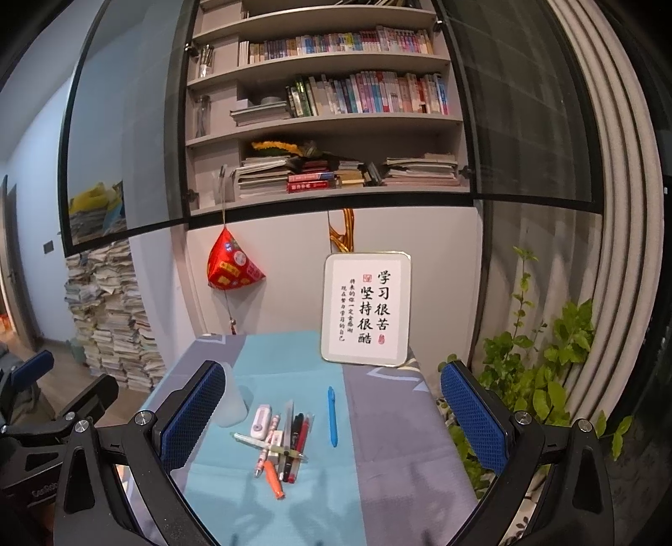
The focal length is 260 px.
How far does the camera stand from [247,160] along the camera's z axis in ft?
2.736

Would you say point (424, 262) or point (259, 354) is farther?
point (424, 262)

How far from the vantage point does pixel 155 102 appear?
0.575 m

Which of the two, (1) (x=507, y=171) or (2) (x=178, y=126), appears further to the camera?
(2) (x=178, y=126)

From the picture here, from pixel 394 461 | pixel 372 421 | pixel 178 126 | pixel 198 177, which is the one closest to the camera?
pixel 394 461

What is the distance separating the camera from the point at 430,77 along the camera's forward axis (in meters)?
0.739

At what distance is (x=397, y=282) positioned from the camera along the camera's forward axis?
53.4 cm

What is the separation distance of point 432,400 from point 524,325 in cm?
52.2

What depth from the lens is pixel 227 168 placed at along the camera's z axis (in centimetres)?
82.1

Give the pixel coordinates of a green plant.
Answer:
(542, 357)

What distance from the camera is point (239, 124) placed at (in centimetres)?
74.7

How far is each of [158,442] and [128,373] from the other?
1599 mm

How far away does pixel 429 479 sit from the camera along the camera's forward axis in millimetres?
259

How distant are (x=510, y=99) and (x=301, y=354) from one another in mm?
930

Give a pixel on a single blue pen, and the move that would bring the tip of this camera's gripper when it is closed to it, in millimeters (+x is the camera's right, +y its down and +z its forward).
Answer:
[332,416], offset (-4, 184, 273)

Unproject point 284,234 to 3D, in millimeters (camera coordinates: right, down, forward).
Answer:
(-161, -168, 817)

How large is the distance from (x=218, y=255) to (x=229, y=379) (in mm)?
464

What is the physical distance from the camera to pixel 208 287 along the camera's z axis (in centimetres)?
87.8

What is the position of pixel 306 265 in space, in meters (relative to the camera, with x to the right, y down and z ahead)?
(-0.091, -0.072, 0.850)
